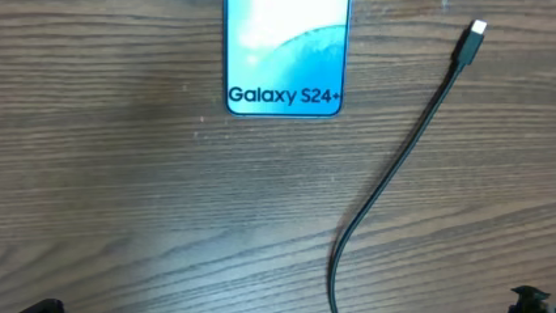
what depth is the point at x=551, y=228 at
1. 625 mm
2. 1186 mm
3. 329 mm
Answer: 3
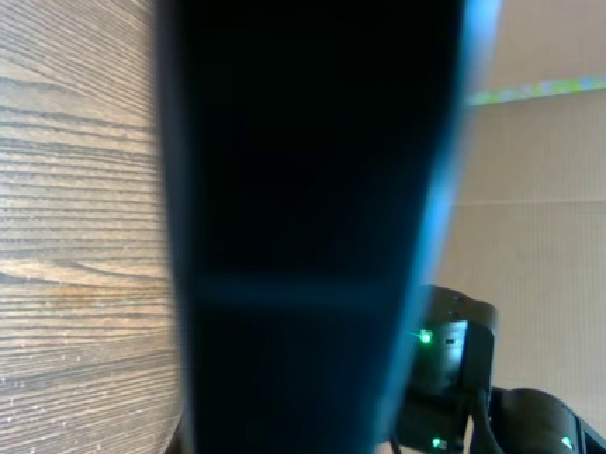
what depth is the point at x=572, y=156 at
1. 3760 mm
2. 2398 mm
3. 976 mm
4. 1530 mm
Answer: 3
